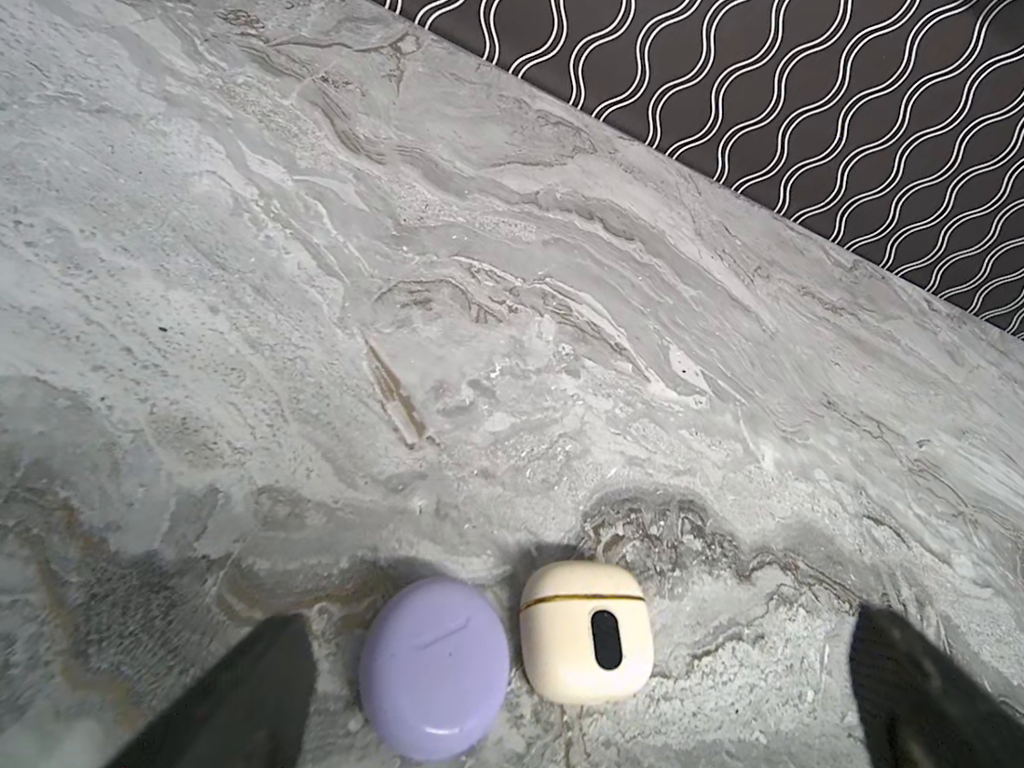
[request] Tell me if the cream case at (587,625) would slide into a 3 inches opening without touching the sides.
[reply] yes
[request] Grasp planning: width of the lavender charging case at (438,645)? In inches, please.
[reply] about 1.9 inches
